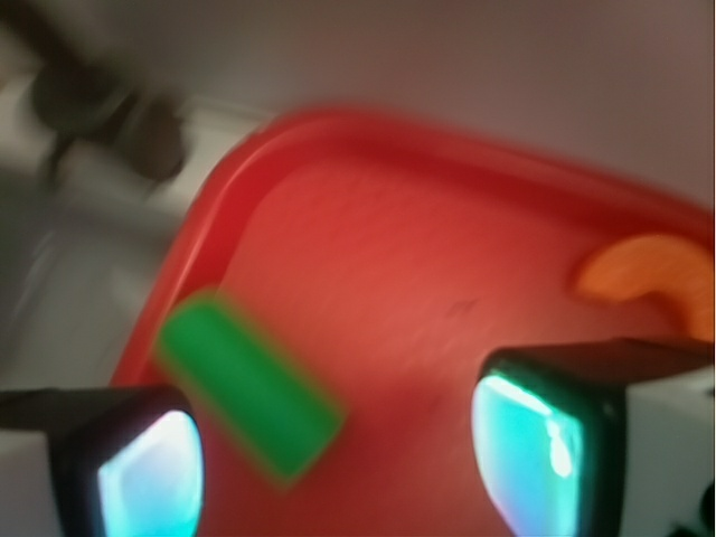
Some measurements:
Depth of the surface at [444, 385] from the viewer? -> roughly 5.4 inches
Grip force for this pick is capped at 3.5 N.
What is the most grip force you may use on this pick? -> 3.5 N
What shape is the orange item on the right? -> It is curved like an arch or a letter C.
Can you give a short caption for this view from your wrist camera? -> A green object and a curved orange piece lie in a red tray below two glowing gripper fingers.
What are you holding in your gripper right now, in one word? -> Nothing
